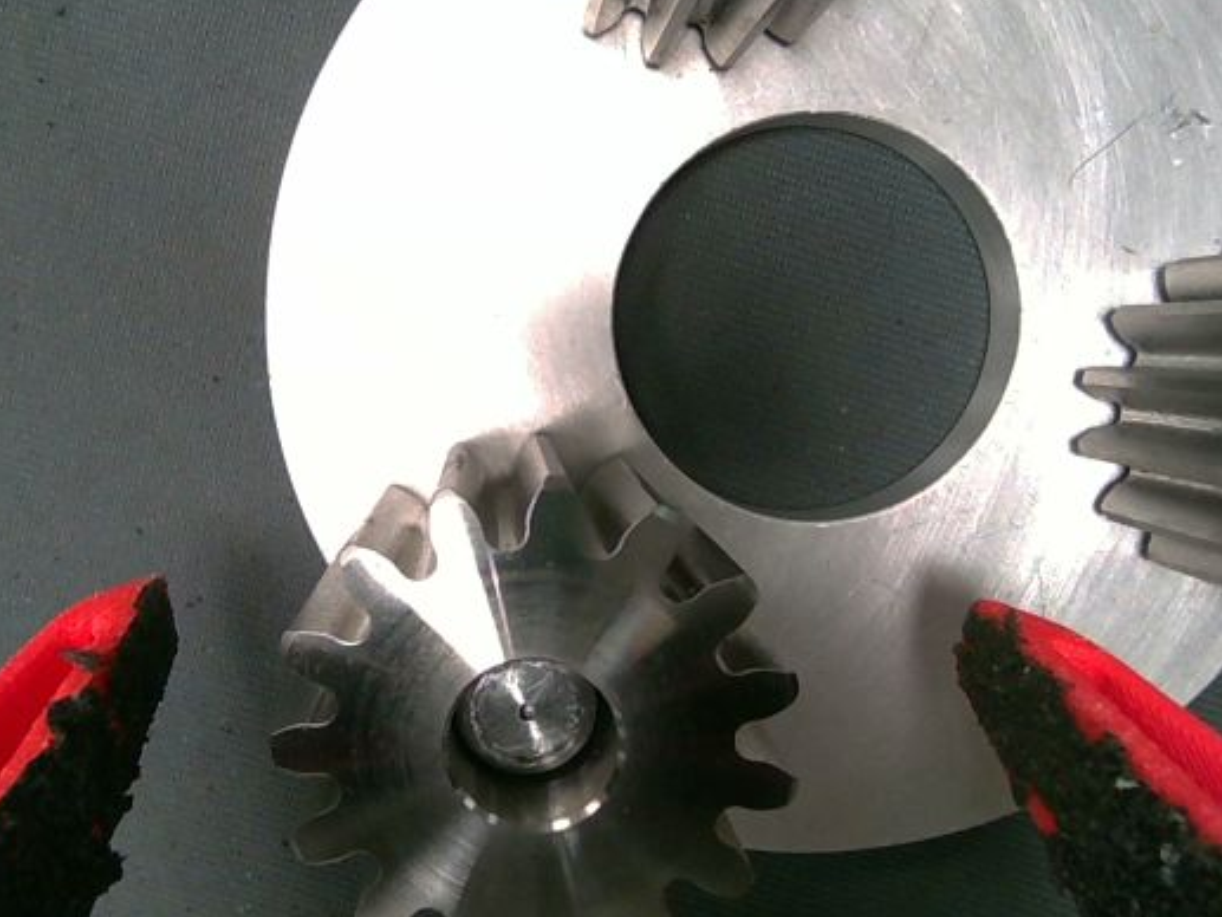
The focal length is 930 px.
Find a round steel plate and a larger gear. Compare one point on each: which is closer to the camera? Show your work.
Round steel plate: at (424, 294), depth ≈ 11.7 cm
Larger gear: at (530, 731), depth ≈ 8.9 cm
Depths: 8.9 < 11.7
Closer to the camera: larger gear
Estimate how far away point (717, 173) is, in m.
0.120
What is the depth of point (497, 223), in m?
0.116
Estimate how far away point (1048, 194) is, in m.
0.114
